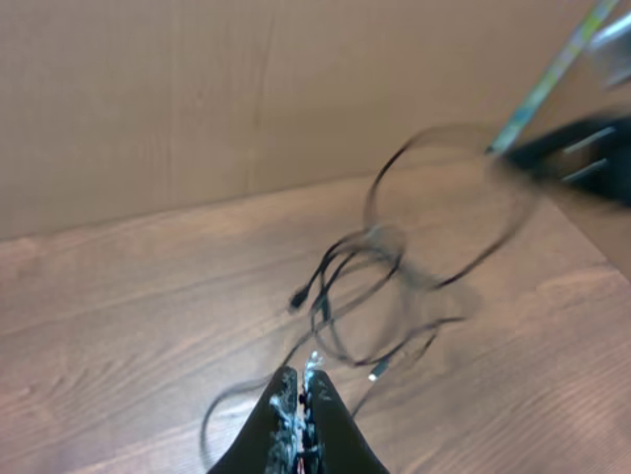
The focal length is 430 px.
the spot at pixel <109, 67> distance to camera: 54.3 cm
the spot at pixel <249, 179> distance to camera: 82.5 cm
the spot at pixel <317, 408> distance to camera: 7.2 cm
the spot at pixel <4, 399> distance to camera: 53.6 cm
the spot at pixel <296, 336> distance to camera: 68.9 cm
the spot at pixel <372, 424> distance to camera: 62.9 cm
